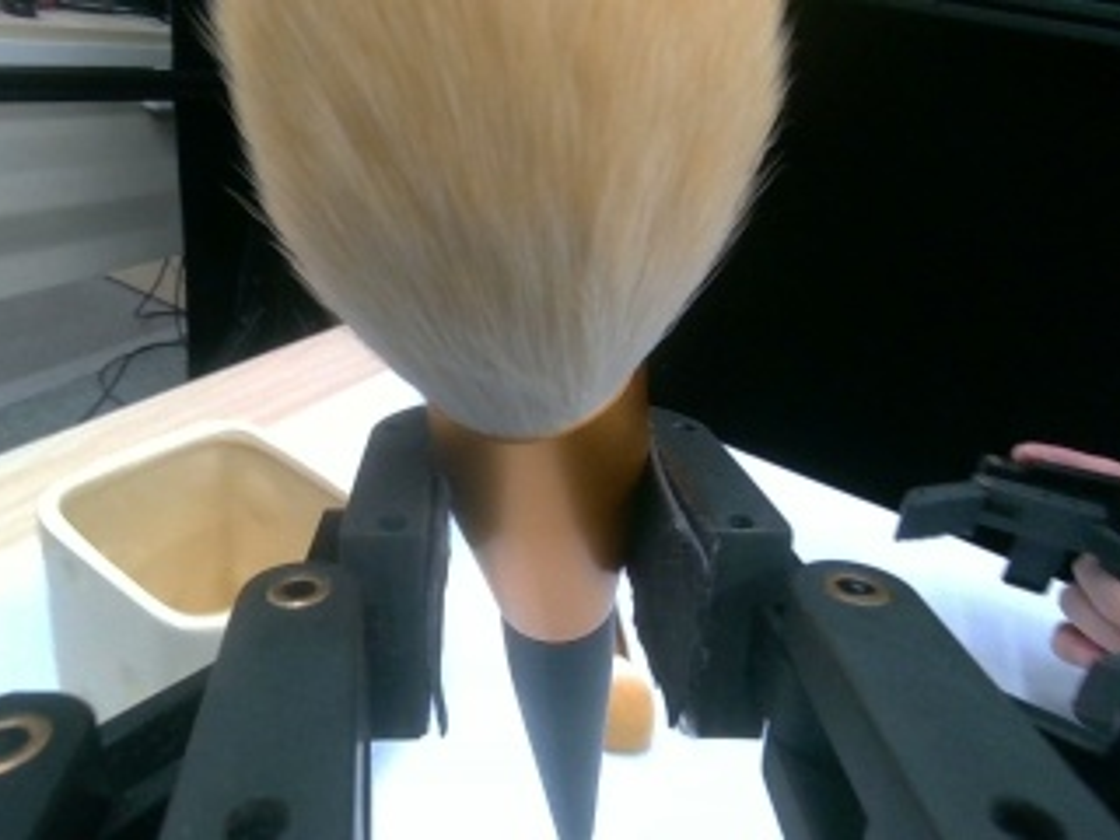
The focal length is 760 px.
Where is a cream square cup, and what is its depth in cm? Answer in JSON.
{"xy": [197, 509], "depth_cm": 27.7}
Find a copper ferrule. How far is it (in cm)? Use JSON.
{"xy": [540, 491], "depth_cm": 8.6}
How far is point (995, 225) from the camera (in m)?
0.90
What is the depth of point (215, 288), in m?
1.38
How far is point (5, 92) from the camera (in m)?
0.94
